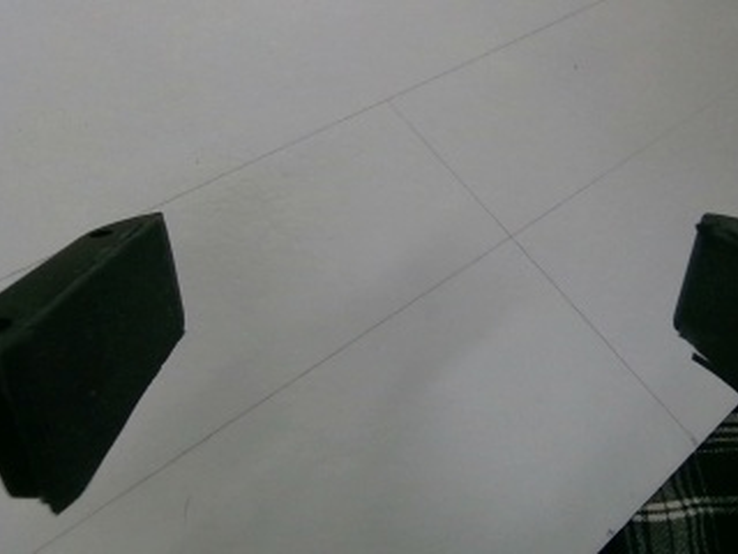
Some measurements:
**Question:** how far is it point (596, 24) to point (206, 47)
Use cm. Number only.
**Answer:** 21.9

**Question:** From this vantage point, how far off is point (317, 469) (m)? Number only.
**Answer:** 0.171

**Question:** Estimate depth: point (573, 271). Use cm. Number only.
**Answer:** 21.1

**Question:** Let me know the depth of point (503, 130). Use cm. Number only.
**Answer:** 24.4

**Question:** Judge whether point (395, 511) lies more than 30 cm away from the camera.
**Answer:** no

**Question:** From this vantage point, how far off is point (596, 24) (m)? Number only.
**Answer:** 0.285

